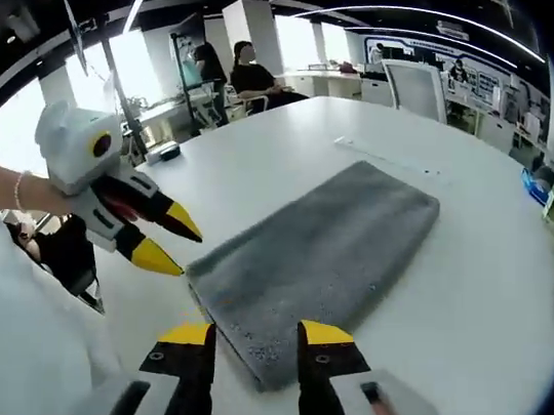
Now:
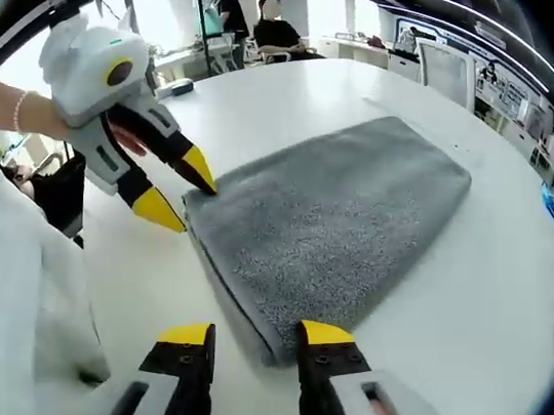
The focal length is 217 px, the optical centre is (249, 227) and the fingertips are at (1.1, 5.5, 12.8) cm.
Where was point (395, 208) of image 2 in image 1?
[363, 257]
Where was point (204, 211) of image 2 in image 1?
[202, 282]
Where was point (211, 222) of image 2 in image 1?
[209, 290]
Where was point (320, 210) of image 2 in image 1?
[294, 271]
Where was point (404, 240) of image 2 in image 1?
[370, 283]
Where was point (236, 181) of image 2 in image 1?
[227, 255]
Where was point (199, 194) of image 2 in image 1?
[197, 269]
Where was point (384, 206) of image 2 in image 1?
[353, 257]
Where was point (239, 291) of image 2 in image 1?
[236, 341]
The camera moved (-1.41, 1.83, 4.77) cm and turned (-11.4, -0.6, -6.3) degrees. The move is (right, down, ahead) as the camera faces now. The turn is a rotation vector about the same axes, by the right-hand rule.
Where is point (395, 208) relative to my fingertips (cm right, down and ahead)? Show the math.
Match in image 1: (363, 257)
Lens distortion: too large to triangulate
Estimated depth ≈ 16.2 cm
Right of the camera ≈ 13.1 cm
Down from the camera ≈ -1.7 cm
From the fingertips = (right, down, depth) - fingertips = (13.1, -1.7, 16.2) - (1.1, 5.5, 12.8) = (12.0, -7.2, 3.4) cm
Would closing now pinch that exact spot? no
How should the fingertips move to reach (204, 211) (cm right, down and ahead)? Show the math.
Match in image 1: (202, 282)
Lens distortion: too large to triangulate
Estimated depth ≈ 18.7 cm
Right of the camera = (x - centre x) · depth / focal length = (204 - 249) · 18.7 / 217 = -3.9 cm
Down from the camera = (y - centre y) · depth / focal length = (211 - 227) · 18.7 / 217 = -1.4 cm
From the fingertips = (right, down, depth) - fingertips = (-3.9, -1.4, 18.7) - (1.1, 5.5, 12.8) = (-5.0, -6.9, 5.9) cm
Would closing now pinch that exact spot? no
